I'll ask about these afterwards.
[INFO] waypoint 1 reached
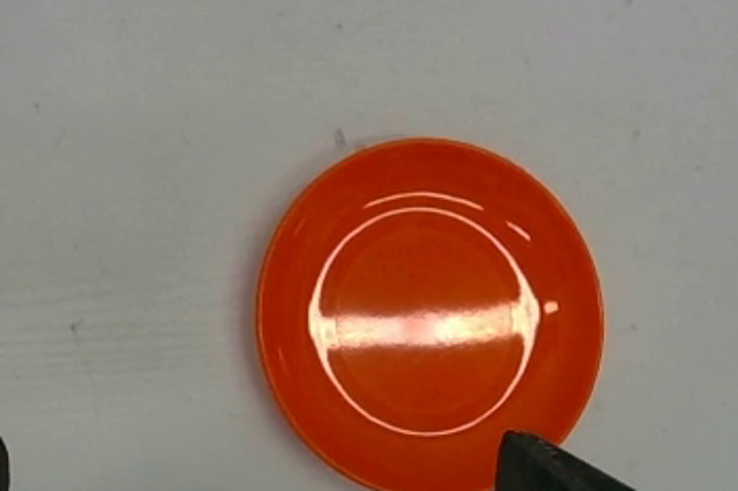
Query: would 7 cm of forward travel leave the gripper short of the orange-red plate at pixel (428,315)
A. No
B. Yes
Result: B
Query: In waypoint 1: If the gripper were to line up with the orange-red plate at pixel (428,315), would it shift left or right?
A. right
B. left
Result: A
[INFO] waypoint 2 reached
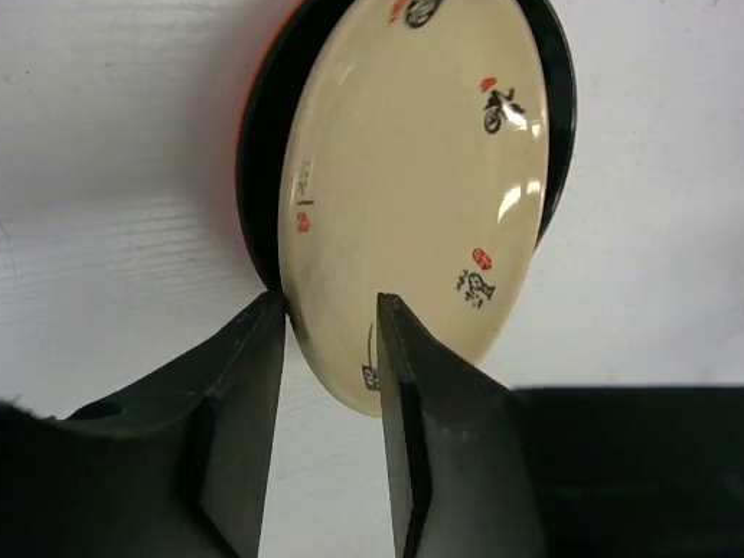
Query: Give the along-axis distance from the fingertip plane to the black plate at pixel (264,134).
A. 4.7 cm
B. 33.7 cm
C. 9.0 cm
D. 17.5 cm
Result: A
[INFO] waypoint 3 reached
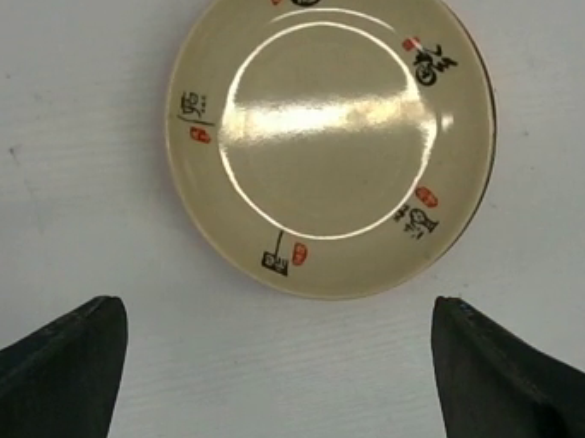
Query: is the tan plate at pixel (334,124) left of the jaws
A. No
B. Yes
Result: A
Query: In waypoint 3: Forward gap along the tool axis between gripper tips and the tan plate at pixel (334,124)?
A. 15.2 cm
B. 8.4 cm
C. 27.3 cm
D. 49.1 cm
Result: A
